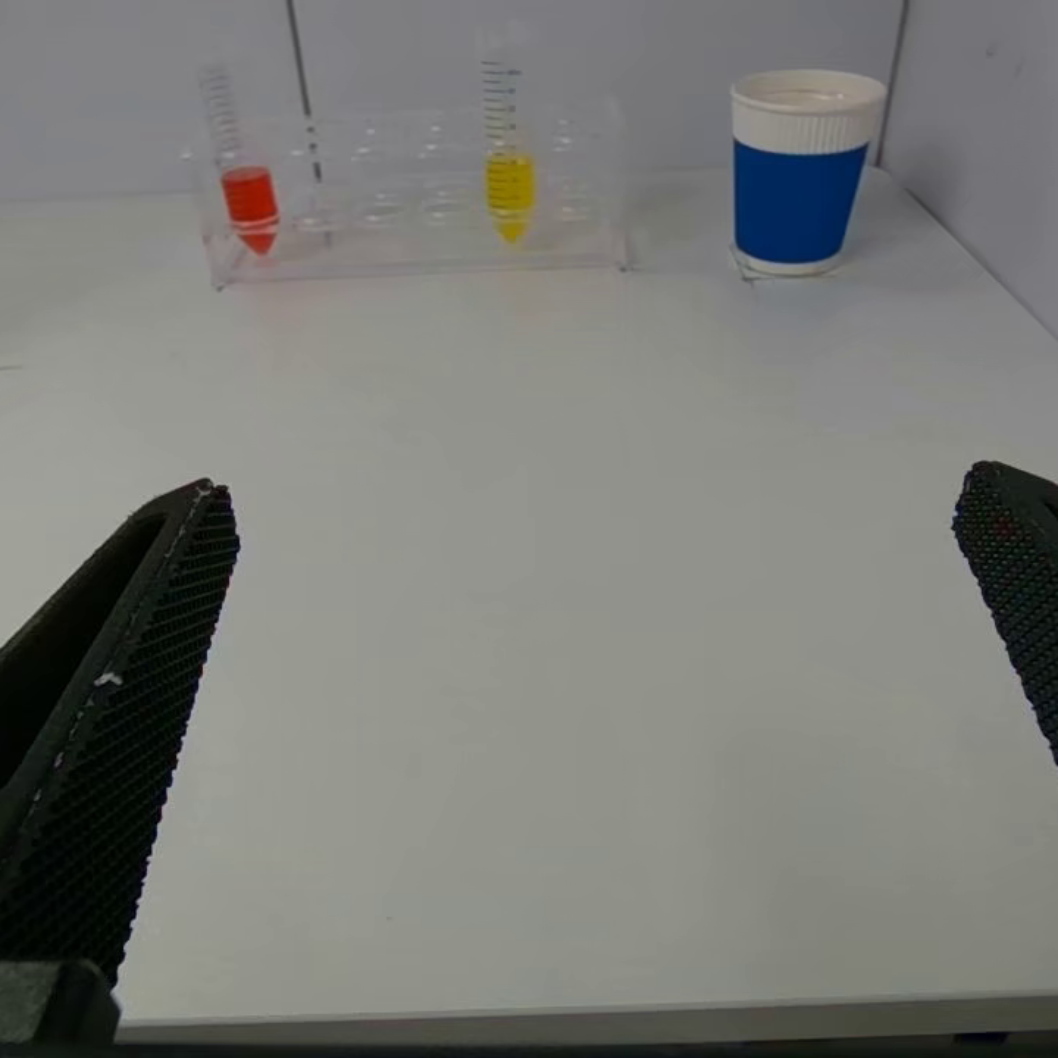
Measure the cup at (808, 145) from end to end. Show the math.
Real size ≈ 10.9 cm
Edge pixels: (808, 69), (808, 274)
Size in the image = 274 − 69 = 205 px
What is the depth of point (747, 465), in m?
0.381
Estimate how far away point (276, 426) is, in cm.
41.8
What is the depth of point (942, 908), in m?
0.228
